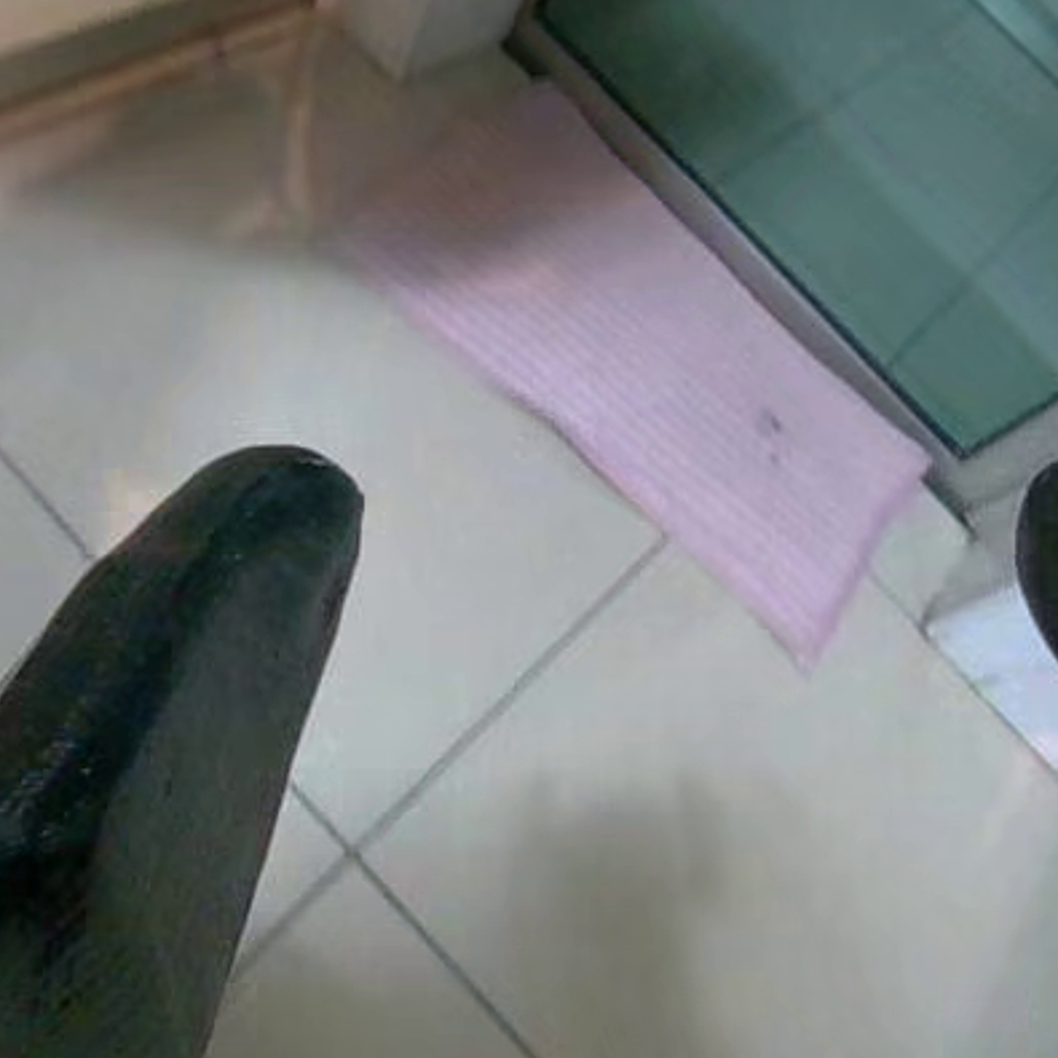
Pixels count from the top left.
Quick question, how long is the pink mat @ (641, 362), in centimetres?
I'd put the pink mat @ (641, 362) at 54.5 cm.
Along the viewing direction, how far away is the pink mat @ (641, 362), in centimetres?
That's 98.4 cm.
